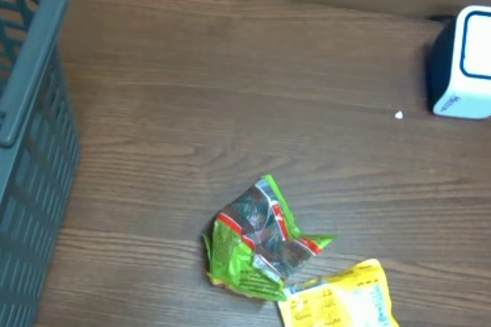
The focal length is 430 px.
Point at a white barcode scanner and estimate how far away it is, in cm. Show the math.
Location: (471, 74)
Endpoints: (467, 117), (479, 6)
Size in the image = sqrt((479 - 467)^2 + (117 - 6)^2) = 112 px
Physical size: about 14.1 cm
Depth = focal length * physical size / size in the image = 430 * 14.1 / 112 = 54.1 cm
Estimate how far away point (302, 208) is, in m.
0.54
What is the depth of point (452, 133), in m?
0.59
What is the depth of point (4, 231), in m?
0.29
